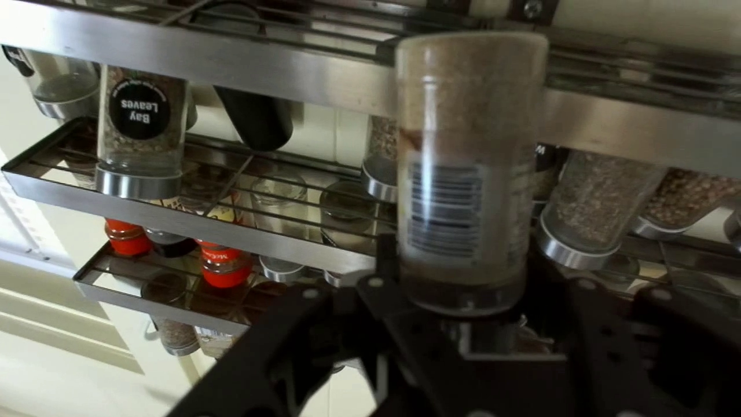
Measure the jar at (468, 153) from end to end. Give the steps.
True size ≈ 8.0 cm
Edges: (464, 314), (472, 32)
Size in the image = sqrt((472 - 464)^2 + (314 - 32)^2) = 282 px
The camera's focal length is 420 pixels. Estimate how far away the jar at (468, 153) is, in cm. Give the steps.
Distance from the camera = focal length * true size / size in the image = 420 * 8.0 / 282 = 11.9 cm
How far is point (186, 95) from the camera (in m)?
0.24
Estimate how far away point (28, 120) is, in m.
0.35
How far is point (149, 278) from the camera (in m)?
0.41
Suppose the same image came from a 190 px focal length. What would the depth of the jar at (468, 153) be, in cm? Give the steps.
Distance from the camera = focal length * true size / size in the image = 190 * 8.0 / 282 = 5.4 cm
